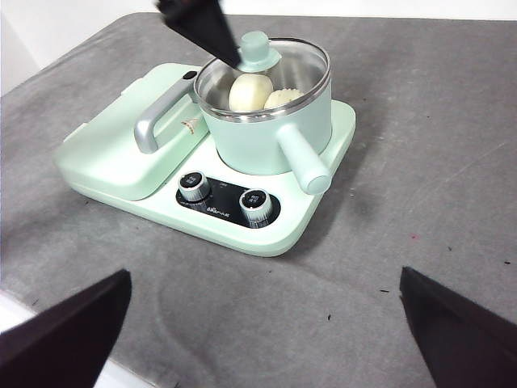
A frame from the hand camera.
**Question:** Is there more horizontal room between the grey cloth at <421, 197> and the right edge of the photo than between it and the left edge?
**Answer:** no

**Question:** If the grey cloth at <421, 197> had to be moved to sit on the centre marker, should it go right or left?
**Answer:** left

